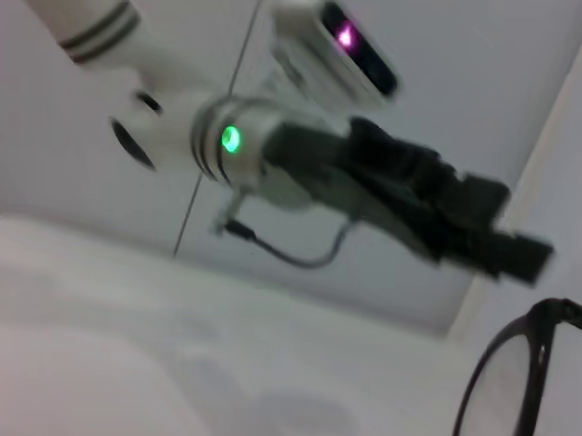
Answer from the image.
Point <230, 328> appears at a camera distance of 62.6 centimeters.
From the lens, point <424, 432> is about 59.1 centimeters away.
The estimated depth of point <442, 142> from the camera is 76.5 centimeters.
In camera coordinates, point <167, 207> has a depth of 71.5 centimeters.
The distance separating point <347, 241> and point <442, 142> is roughly 15.5 centimeters.
distance from point <230, 328> to point <424, 432> is roughly 19.2 centimeters
The vector from point <155, 257> to point <167, 207> has a length of 5.3 centimeters.
The distance between the lens and point <321, 377> is 60.8 centimeters.
